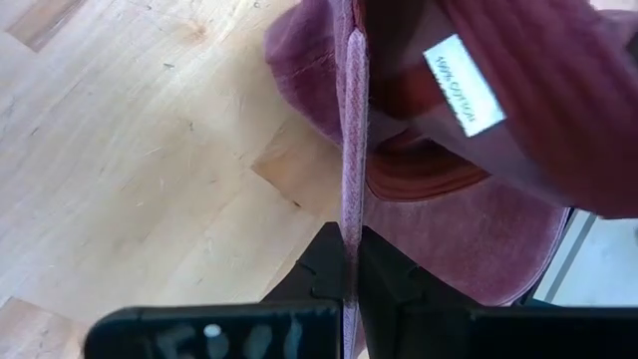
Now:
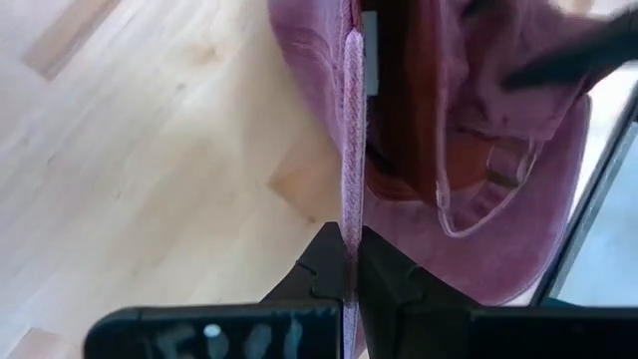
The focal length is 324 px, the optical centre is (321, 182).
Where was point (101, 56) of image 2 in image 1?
[88, 30]
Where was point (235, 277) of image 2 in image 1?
[218, 258]
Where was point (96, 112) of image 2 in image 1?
[82, 86]
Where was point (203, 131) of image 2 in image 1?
[190, 110]
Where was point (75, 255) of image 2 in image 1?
[57, 228]
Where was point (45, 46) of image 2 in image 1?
[31, 17]
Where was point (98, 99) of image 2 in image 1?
[84, 73]
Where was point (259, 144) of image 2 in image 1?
[246, 126]
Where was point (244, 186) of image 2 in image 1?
[229, 168]
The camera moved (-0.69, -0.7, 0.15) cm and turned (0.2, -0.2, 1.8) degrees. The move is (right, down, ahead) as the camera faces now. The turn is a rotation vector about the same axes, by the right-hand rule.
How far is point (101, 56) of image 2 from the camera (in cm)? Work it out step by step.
In image 1: (88, 30)
Lens distortion: small
Corrected for the turn = (88, 30) rotated by (-0.2, 0.2, -1.8) degrees = (85, 39)
Shift in y = 39 - 56 = -17 px
Pixels from centre = 39 - 182 = -143 px
Depth = (focal length * move down - pixels from centre * move ahead) / shift = (324 * (-0.7) - (-143) * 0.15) / (-17) = (-226.8 - (-21.45)) / (-17) = -205.35 / (-17) = 12.1 cm
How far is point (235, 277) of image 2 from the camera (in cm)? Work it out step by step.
In image 1: (218, 258)
Lens distortion: small
Corrected for the turn = (218, 258) rotated by (-0.2, 0.2, -1.8) degrees = (222, 262)
Shift in y = 262 - 277 = -15 px
Pixels from centre = 262 - 182 = 80 px
Depth = (focal length * move down - pixels from centre * move ahead) / shift = (324 * (-0.7) - 80 * 0.15) / (-15) = (-226.8 - 12) / (-15) = -238.8 / (-15) = 15.9 cm
